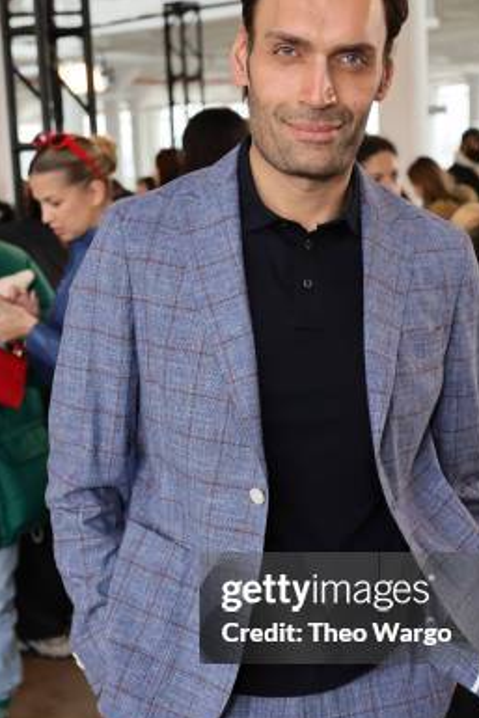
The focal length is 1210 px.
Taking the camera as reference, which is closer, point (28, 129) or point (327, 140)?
point (327, 140)

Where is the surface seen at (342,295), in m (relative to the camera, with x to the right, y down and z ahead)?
(0.13, -0.08, 1.49)

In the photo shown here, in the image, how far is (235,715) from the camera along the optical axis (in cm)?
147

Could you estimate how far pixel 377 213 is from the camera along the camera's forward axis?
1542 millimetres

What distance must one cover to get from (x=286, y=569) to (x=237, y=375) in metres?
0.26

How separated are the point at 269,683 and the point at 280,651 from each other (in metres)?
0.04

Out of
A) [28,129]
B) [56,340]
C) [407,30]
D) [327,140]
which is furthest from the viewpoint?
[28,129]

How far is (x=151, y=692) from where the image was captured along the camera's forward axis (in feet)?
4.84

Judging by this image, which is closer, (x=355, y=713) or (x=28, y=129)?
(x=355, y=713)

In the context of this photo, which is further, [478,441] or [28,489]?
[28,489]

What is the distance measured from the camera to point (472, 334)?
159cm

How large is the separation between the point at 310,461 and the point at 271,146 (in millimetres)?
379

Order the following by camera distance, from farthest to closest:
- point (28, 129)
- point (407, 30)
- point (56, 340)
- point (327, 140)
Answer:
point (28, 129), point (407, 30), point (56, 340), point (327, 140)

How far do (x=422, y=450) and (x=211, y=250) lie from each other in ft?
1.29

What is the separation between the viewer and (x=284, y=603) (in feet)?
4.81

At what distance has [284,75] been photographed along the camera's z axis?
142 centimetres

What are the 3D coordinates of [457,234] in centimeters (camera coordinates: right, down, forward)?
(29, -16, 159)

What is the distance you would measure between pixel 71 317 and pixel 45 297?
1.64 metres

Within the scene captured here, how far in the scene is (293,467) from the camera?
4.79ft

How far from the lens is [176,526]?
1.47m

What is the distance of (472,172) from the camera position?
25.3ft

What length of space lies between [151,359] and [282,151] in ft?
0.95

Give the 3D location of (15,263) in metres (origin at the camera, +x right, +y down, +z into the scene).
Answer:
(-0.56, -0.24, 3.08)
